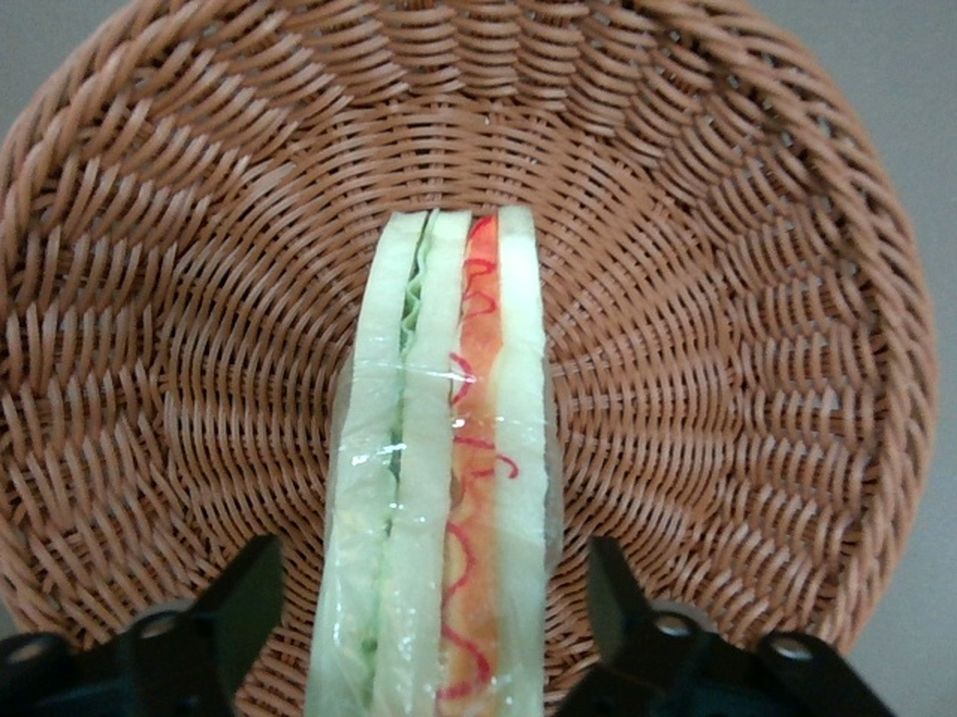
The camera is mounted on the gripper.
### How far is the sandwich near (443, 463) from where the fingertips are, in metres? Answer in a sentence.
I estimate 0.043 m.

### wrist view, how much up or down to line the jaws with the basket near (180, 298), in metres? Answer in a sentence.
That's 0.069 m up, gripper frame.

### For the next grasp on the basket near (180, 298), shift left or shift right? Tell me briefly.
Left!

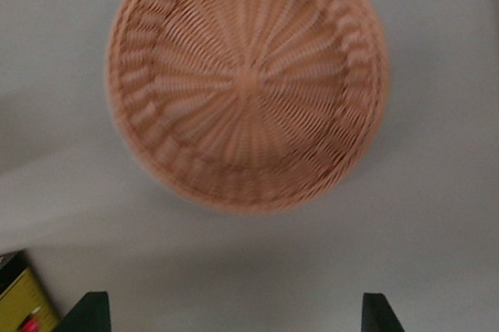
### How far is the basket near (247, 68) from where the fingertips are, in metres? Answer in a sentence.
I estimate 0.357 m.

